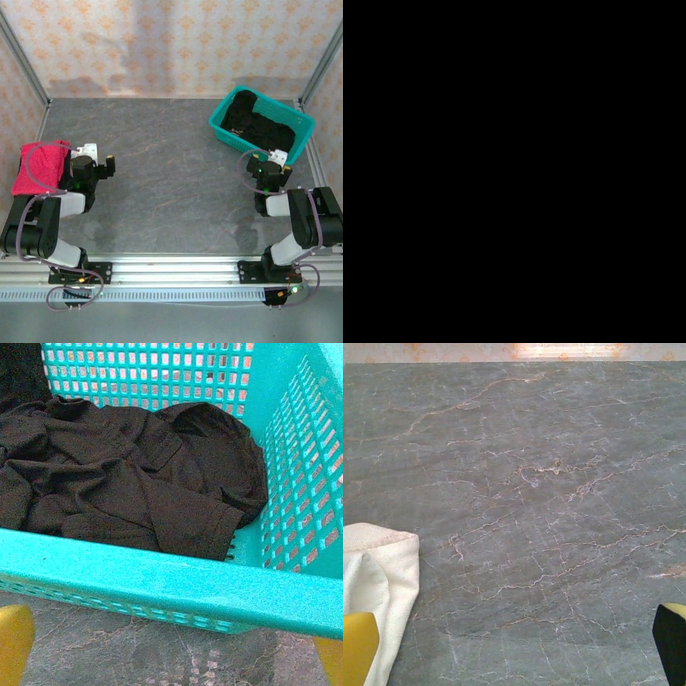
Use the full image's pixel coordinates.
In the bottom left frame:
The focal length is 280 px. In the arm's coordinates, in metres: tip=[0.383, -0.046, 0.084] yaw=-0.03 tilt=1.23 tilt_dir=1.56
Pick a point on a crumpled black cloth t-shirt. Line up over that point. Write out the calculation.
Crumpled black cloth t-shirt: pixel (127, 478)
Where the gripper would land: (172, 617)
Offset right in the image: about -0.036 m
Offset up in the image: about 0.119 m
Image right, in the arm's axes = (cos(yaw), sin(yaw)) = (cos(-0.03), sin(-0.03)) = (1.000, -0.030)
Image up, in the arm's axes = (-sin(yaw), cos(yaw)) = (0.030, 1.000)
Move = offset right * image right + offset up * image up = -0.036 * (1.000, -0.030) + 0.119 * (0.030, 1.000) = (-0.032, 0.120) m
Target = tip + move = (0.383, -0.046) + (-0.032, 0.120) = (0.351, 0.074) m
Length of the move = sqrt((-0.032)^2 + 0.120^2) = 0.124 m
Lined up already (within 0.02 m)? 0.124 >= 0.02, so no
